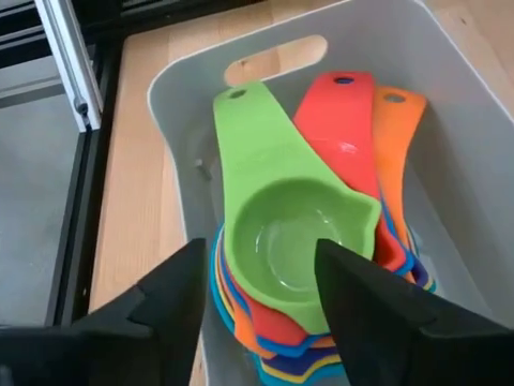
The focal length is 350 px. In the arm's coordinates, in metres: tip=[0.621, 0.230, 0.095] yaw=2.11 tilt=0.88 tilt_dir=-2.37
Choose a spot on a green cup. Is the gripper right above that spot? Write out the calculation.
Green cup: pixel (289, 236)
Where the gripper would land: (276, 262)
Gap right in the image ≈ 0.006 m
Gap up in the image ≈ 0.009 m
Image right, in the arm's axes = (cos(yaw), sin(yaw)) = (cos(2.11), sin(2.11)) = (-0.513, 0.858)
Image up, in the arm's axes = (-sin(yaw), cos(yaw)) = (-0.858, -0.513)
Move = gap right * image right + gap up * image up = 0.006 * (-0.513, 0.858) + 0.009 * (-0.858, -0.513) = (-0.011, 0.001) m
Target = tip + move = (0.621, 0.230) + (-0.011, 0.001) = (0.610, 0.231) m
Distance to move = sqrt((-0.011)^2 + 0.001^2) = 0.011 m
Lined up (within 0.02 m)? 0.011 < 0.02, so yes
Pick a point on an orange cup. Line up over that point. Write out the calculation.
Orange cup: pixel (401, 139)
Where the gripper would land: (276, 262)
Gap right in the image ≈ 0.054 m
Gap up in the image ≈ 0.051 m
Image right, in the arm's axes = (cos(yaw), sin(yaw)) = (cos(2.11), sin(2.11)) = (-0.513, 0.858)
Image up, in the arm's axes = (-sin(yaw), cos(yaw)) = (-0.858, -0.513)
Move = gap right * image right + gap up * image up = 0.054 * (-0.513, 0.858) + 0.051 * (-0.858, -0.513) = (-0.071, 0.020) m
Target = tip + move = (0.621, 0.230) + (-0.071, 0.020) = (0.550, 0.250) m
Distance to move = sqrt((-0.071)^2 + 0.020^2) = 0.074 m
Already lined up (within 0.02 m)? 0.074 >= 0.02, so no
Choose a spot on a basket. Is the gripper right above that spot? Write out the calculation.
Basket: pixel (492, 193)
Where the gripper would land: (276, 262)
Gap right in the image ≈ 0.087 m
Gap up in the image ≈ 0.031 m
Image right, in the arm's axes = (cos(yaw), sin(yaw)) = (cos(2.11), sin(2.11)) = (-0.513, 0.858)
Image up, in the arm's axes = (-sin(yaw), cos(yaw)) = (-0.858, -0.513)
Move = gap right * image right + gap up * image up = 0.087 * (-0.513, 0.858) + 0.031 * (-0.858, -0.513) = (-0.071, 0.059) m
Target = tip + move = (0.621, 0.230) + (-0.071, 0.059) = (0.550, 0.289) m
Distance to move = sqrt((-0.071)^2 + 0.059^2) = 0.092 m
Lined up (within 0.02 m)? 0.092 >= 0.02, so no
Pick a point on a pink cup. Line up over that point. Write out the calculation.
Pink cup: pixel (342, 118)
Where the gripper would land: (276, 262)
Gap right in the image ≈ 0.032 m
Gap up in the image ≈ 0.063 m
Image right, in the arm's axes = (cos(yaw), sin(yaw)) = (cos(2.11), sin(2.11)) = (-0.513, 0.858)
Image up, in the arm's axes = (-sin(yaw), cos(yaw)) = (-0.858, -0.513)
Move = gap right * image right + gap up * image up = 0.032 * (-0.513, 0.858) + 0.063 * (-0.858, -0.513) = (-0.070, -0.005) m
Target = tip + move = (0.621, 0.230) + (-0.070, -0.005) = (0.551, 0.225) m
Distance to move = sqrt((-0.070)^2 + (-0.005)^2) = 0.070 m
Already lined up (within 0.02 m)? 0.070 >= 0.02, so no
